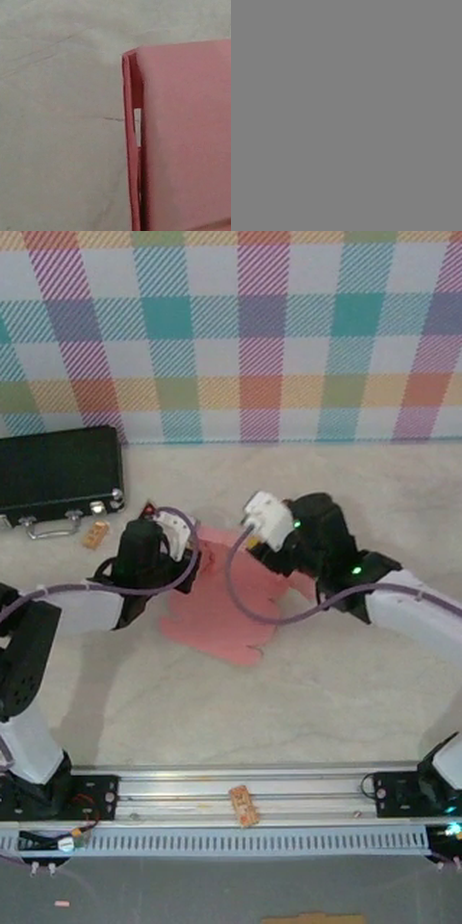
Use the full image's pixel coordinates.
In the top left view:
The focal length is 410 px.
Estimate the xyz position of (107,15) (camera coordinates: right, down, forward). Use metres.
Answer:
(-0.004, -0.058, 0.237)

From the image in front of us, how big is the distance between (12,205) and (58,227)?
0.022m

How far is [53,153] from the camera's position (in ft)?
0.623

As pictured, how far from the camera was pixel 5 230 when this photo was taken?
0.561 feet

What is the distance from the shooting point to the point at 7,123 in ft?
0.650

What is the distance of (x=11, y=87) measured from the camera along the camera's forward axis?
0.686ft

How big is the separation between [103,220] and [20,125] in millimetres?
61

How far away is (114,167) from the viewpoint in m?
0.186

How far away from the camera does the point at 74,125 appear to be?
0.198 metres

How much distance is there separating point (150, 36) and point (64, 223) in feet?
0.373

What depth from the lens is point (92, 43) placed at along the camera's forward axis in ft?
0.740

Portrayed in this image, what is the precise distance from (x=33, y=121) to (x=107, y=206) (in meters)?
0.056

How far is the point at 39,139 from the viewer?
0.194 meters

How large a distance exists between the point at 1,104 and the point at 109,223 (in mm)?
80

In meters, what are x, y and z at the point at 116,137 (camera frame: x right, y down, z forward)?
(0.001, 0.011, 0.194)

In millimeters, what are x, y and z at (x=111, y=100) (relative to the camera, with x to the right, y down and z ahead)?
(-2, -7, 206)

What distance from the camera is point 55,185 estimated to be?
0.181 metres
